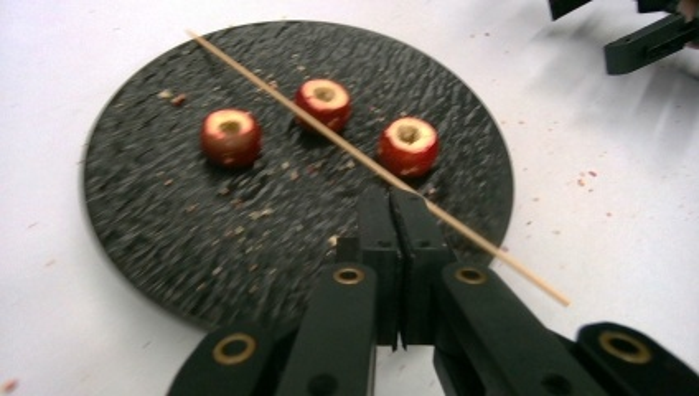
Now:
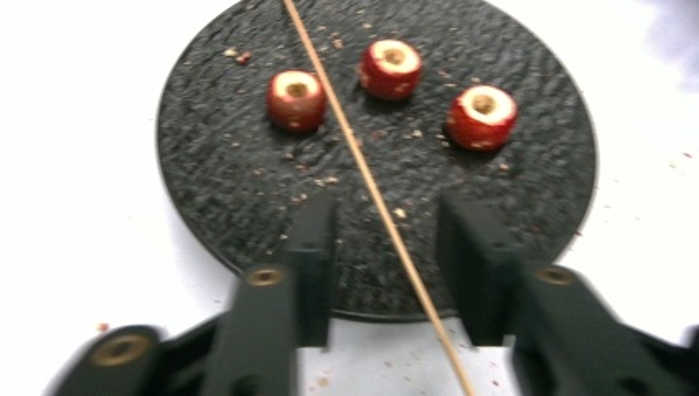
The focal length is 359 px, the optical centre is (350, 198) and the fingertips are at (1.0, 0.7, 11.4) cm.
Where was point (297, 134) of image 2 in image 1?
[232, 170]
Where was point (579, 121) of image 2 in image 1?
[496, 146]
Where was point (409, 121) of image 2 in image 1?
[342, 153]
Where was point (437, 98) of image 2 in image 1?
[369, 131]
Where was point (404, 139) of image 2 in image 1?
[338, 170]
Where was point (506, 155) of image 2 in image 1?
[434, 181]
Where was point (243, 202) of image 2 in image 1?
[174, 238]
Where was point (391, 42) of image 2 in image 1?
[321, 81]
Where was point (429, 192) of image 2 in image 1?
[363, 219]
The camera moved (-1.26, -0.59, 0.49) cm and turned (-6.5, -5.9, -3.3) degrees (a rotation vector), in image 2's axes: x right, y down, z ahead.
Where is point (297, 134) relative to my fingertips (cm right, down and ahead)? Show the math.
Match in image 1: (232, 170)
Lens distortion: small
Without the rotation = (232, 170) rotated by (6.5, 5.9, 3.3) degrees = (273, 124)
Parallax in x = 273 - 297 = -24 px
Pixels from centre = 273 - 350 = -77 px
Depth = (focal length * move right - pixels from centre * move ahead) / parallax = (359 * (-1.26) - (-77) * 0.49) / (-24) = (-452.34 - (-37.73)) / (-24) = -414.61 / (-24) = 17.3 cm
Right of the camera = (x - centre x) * depth / focal length = (297 - 350) * 17.3 / 359 = -2.6 cm
Down from the camera = (y - centre y) * depth / focal length = (134 - 198) * 17.3 / 359 = -3.1 cm
Offset = (right, down, depth) - fingertips = (-2.6, -3.1, 17.3) - (1.0, 0.7, 11.4) = (-3.6, -3.8, 5.9) cm
Between the fingers? no
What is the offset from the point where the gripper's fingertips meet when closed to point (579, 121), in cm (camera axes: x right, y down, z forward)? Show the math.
Match in image 1: (496, 146)
Lens distortion: small
Without the rotation = (496, 146) rotated by (6.5, 5.9, 3.3) degrees = (549, 110)
Parallax in x = 549 - 579 = -30 px
Pixels from centre = 549 - 350 = 199 px
Depth = (focal length * move right - pixels from centre * move ahead) / parallax = (359 * (-1.26) - 199 * 0.49) / (-30) = (-452.34 - 97.51) / (-30) = -549.85 / (-30) = 18.3 cm
Right of the camera = (x - centre x) * depth / focal length = (579 - 350) * 18.3 / 359 = 11.7 cm
Down from the camera = (y - centre y) * depth / focal length = (121 - 198) * 18.3 / 359 = -3.9 cm
Offset = (right, down, depth) - fingertips = (11.7, -3.9, 18.3) - (1.0, 0.7, 11.4) = (10.7, -4.6, 6.9) cm
Between the fingers? no
